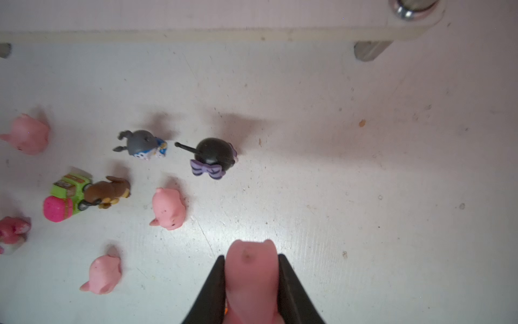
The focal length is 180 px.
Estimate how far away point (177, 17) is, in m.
0.151
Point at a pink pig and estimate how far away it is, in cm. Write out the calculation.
Location: (168, 206)
Opposite edges: (153, 207), (185, 211)
Apparent size = sqrt((185 - 153)^2 + (211 - 207)^2) = 32 px
Real size ≈ 3.6 cm
Depth = focal length * real size / apparent size = 180 * 3.6 / 32 = 20.2 cm
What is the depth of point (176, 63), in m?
0.218
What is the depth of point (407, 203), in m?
0.195
